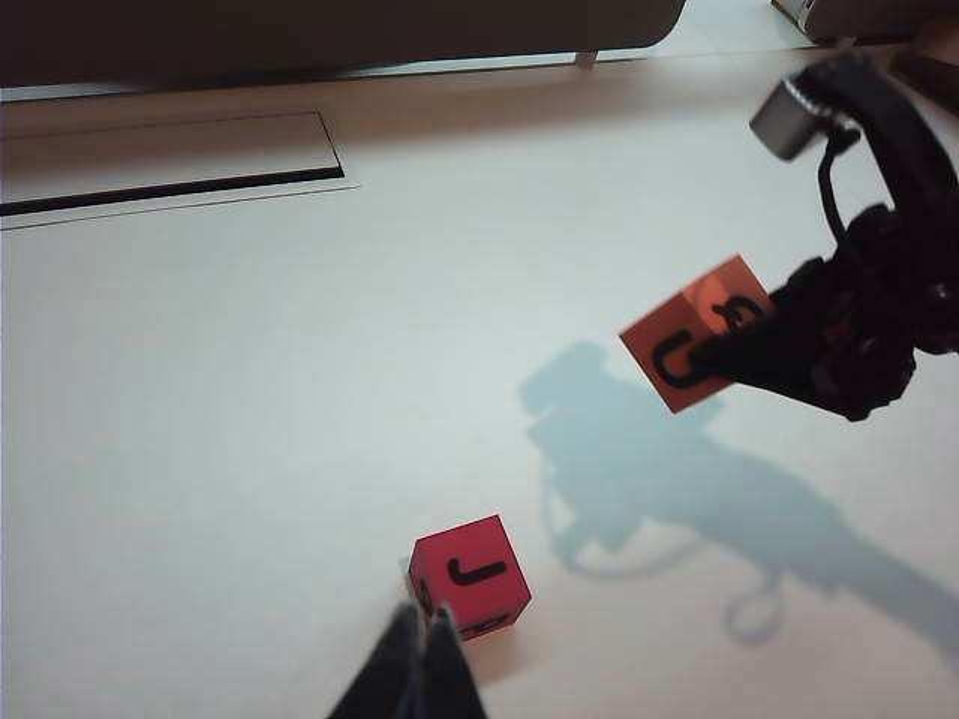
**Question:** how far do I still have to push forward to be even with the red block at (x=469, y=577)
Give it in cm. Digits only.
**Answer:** 20.8

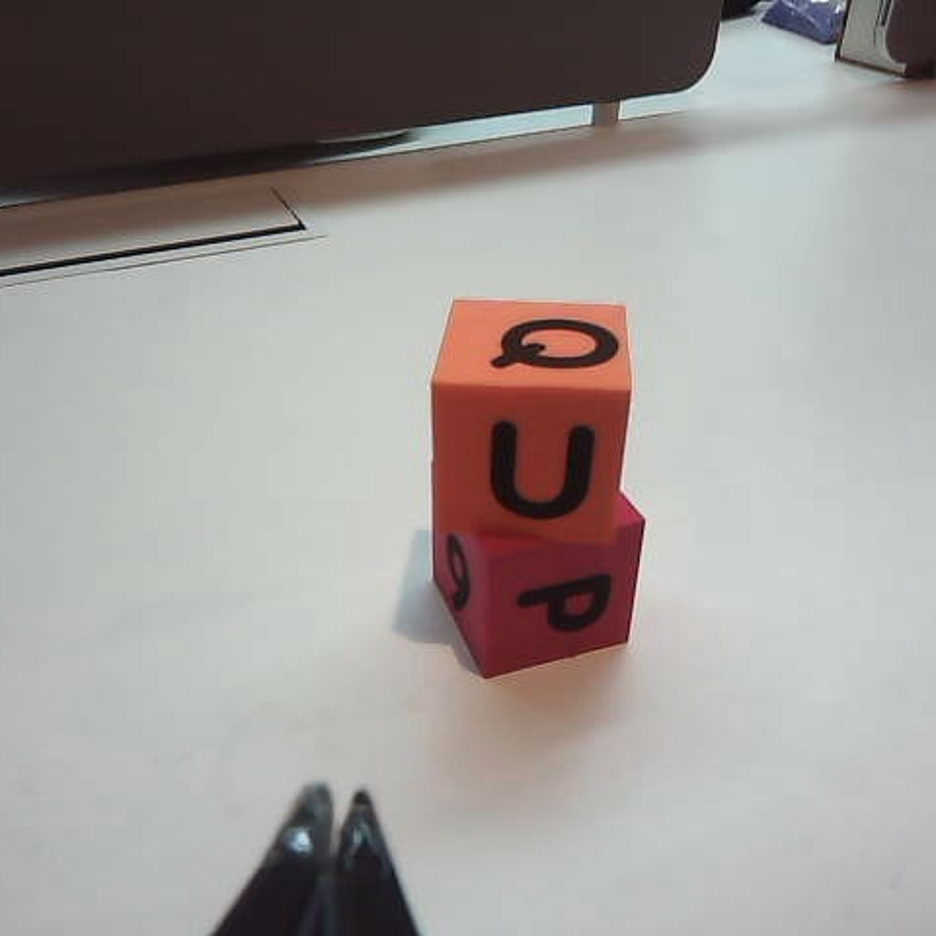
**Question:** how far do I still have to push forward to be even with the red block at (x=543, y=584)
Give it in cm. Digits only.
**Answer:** 15.0

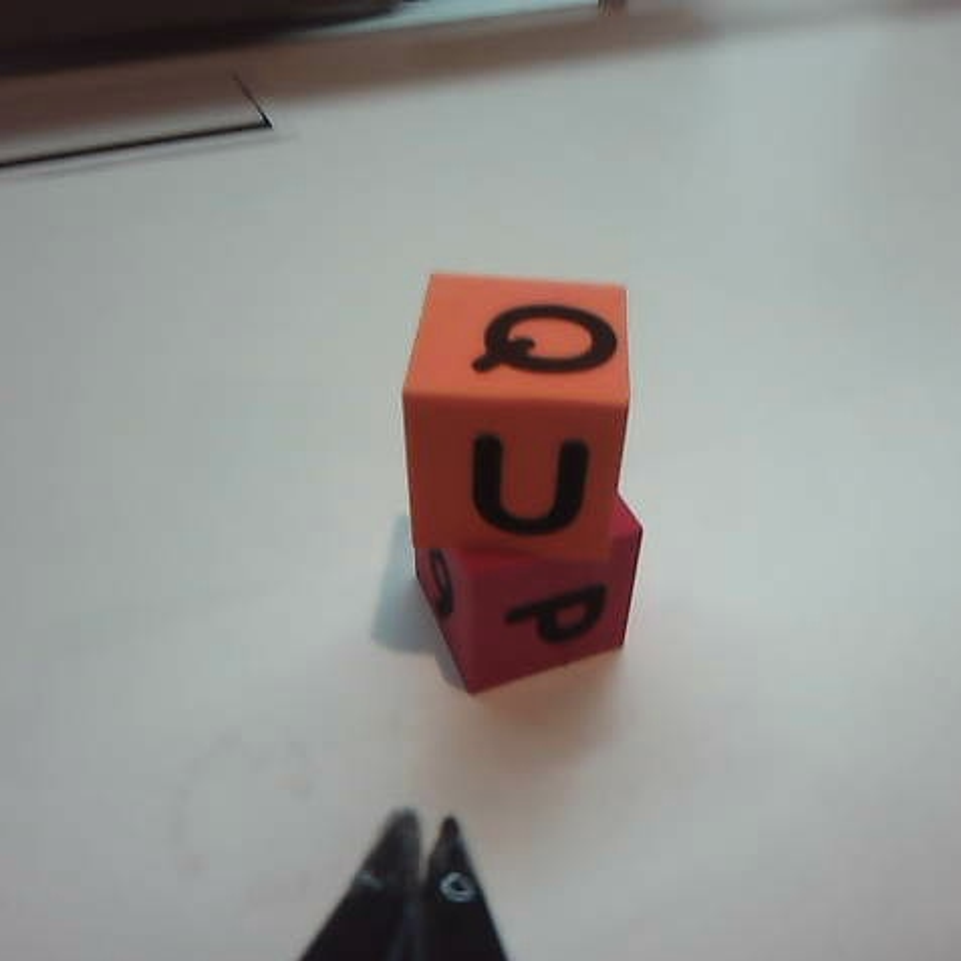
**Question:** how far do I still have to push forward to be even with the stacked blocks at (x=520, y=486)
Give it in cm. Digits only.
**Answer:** 13.1

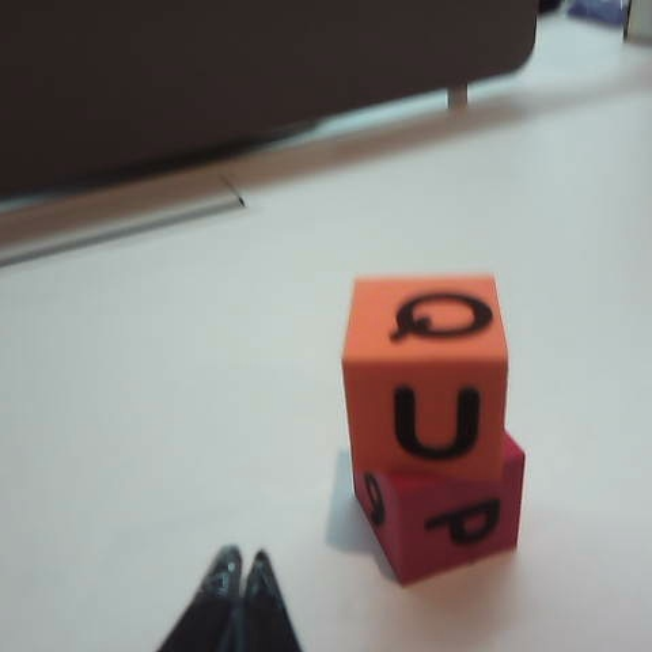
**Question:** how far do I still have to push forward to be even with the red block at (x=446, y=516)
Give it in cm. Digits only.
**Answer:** 10.2

